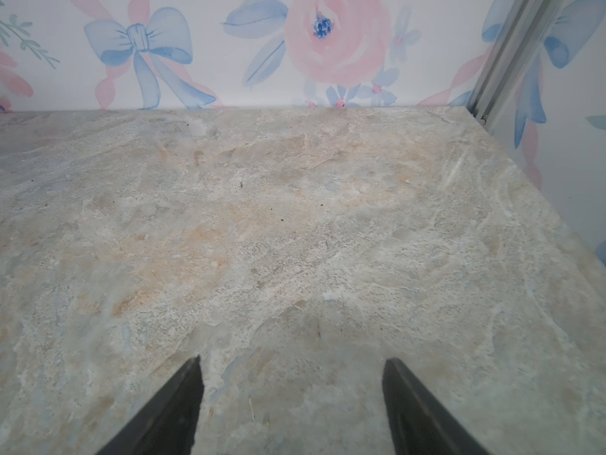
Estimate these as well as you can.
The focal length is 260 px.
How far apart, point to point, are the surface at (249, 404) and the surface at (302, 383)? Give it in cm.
3.2

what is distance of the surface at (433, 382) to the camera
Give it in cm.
15.8

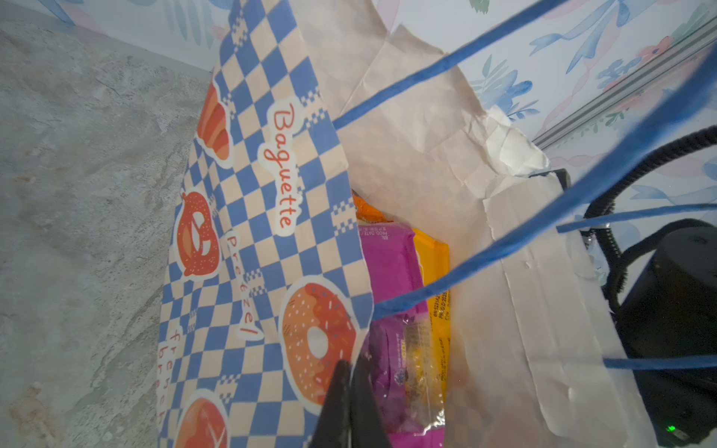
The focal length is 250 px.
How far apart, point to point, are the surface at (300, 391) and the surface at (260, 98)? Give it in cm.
12.2

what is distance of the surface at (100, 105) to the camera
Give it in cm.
30.0

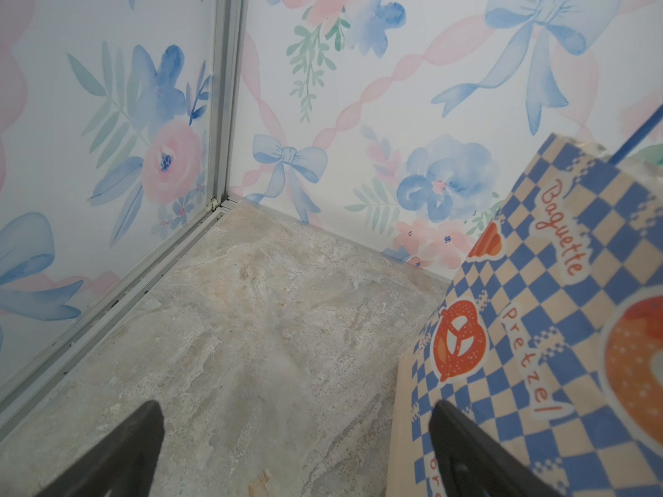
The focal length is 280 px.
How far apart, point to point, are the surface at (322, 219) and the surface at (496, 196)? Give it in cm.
30.3

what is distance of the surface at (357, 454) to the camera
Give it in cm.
26.7

